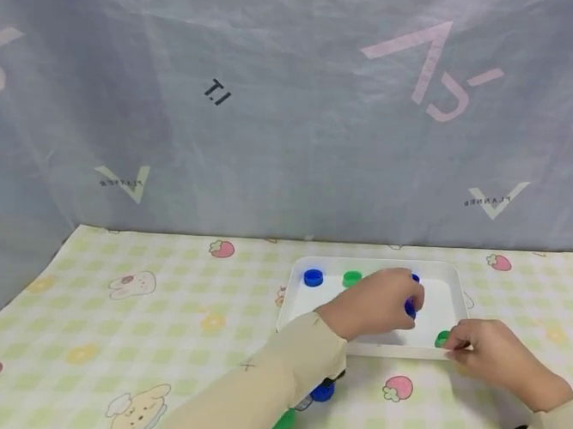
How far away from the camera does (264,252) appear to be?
30.25 inches

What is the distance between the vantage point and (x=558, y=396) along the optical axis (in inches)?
14.40

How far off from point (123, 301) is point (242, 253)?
19.7 centimetres

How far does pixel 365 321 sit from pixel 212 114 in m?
0.379

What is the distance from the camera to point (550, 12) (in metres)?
0.448

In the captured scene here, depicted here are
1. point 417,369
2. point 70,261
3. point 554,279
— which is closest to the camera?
point 417,369

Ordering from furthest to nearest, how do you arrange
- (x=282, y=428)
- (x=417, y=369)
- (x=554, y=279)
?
(x=554, y=279)
(x=417, y=369)
(x=282, y=428)

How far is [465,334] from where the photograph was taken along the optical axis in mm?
458

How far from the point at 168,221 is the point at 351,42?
1.576ft

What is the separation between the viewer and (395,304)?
0.451 metres

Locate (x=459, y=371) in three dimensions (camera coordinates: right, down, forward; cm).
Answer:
(22.6, 23.4, 50.5)

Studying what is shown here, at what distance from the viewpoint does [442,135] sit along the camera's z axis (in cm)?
57.4

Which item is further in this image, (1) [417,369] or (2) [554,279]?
(2) [554,279]

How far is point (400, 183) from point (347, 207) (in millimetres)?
106

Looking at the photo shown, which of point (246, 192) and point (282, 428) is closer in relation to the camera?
point (282, 428)

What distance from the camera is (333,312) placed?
41.9 centimetres

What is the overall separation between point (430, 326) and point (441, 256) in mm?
195

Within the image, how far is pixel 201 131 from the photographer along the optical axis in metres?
0.625

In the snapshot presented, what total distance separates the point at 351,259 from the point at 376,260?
1.80 inches

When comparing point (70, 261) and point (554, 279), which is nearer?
point (554, 279)

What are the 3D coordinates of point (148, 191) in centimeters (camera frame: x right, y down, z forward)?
(-22.7, -4.4, 76.0)

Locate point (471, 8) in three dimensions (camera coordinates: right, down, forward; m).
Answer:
(0.217, -0.274, 0.451)

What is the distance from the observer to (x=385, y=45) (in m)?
0.498
